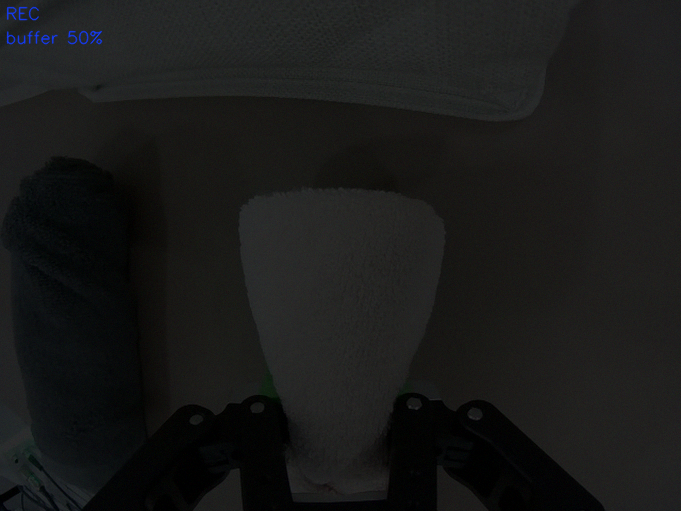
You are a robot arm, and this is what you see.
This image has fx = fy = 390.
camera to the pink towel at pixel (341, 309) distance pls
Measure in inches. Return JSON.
{"result_in": 4.1}

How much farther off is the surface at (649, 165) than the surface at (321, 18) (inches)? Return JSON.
{"result_in": 2.0}

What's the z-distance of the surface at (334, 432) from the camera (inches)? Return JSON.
{"result_in": 4.2}

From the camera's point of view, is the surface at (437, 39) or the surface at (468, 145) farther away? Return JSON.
{"result": "surface at (468, 145)"}

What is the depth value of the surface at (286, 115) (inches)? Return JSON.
{"result_in": 7.1}

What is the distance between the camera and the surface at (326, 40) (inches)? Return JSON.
{"result_in": 4.0}

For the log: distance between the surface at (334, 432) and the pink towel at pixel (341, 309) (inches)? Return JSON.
{"result_in": 1.5}

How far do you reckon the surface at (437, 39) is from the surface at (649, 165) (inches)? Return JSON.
{"result_in": 5.3}

